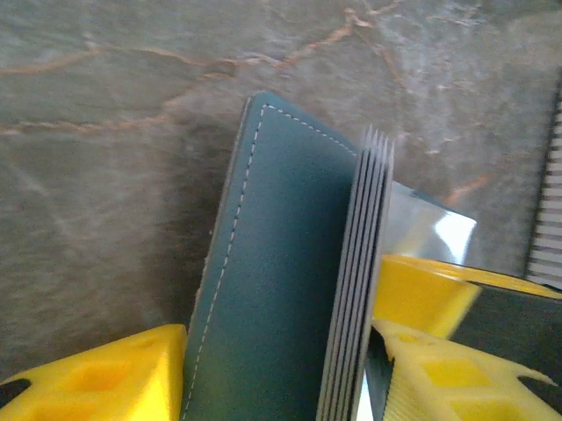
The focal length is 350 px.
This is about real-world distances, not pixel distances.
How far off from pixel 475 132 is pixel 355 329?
6.26 inches

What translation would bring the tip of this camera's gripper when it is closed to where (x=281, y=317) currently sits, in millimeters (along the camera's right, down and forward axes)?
(0, -6, 1)

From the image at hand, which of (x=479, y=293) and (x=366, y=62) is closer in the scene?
(x=479, y=293)

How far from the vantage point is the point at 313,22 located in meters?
0.114

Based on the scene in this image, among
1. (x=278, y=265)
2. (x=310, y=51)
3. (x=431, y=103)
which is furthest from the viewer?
(x=431, y=103)

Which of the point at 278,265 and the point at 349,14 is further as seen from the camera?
the point at 349,14

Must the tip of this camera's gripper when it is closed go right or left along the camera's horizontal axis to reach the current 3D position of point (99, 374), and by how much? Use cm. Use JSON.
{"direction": "left", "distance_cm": 3.7}

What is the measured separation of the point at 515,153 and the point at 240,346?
0.760ft

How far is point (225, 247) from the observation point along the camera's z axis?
3.33 inches

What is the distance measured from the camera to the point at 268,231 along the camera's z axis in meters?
0.091

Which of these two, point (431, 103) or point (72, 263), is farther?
point (431, 103)

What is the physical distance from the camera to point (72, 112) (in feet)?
0.250

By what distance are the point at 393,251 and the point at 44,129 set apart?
129 millimetres

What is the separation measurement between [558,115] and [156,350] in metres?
0.326

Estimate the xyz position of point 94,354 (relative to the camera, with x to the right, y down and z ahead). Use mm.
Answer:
(-39, 31, 73)

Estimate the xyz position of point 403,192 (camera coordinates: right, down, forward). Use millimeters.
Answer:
(54, -8, 148)

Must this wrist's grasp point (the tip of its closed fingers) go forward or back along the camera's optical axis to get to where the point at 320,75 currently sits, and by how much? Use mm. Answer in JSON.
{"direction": "forward", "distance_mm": 25}

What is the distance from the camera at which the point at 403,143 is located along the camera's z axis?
15.1 centimetres

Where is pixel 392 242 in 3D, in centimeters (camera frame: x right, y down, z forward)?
(4.8, 1.3, 14.5)

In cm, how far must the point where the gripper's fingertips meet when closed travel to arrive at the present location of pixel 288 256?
2.2

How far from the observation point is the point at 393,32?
14.0 cm

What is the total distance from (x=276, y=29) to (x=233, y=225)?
0.064 metres

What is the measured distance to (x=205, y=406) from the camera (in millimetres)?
81

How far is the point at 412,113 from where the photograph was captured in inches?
6.03

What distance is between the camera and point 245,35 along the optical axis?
10.0 cm

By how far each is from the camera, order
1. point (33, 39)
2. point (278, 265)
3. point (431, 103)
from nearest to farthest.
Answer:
point (33, 39)
point (278, 265)
point (431, 103)
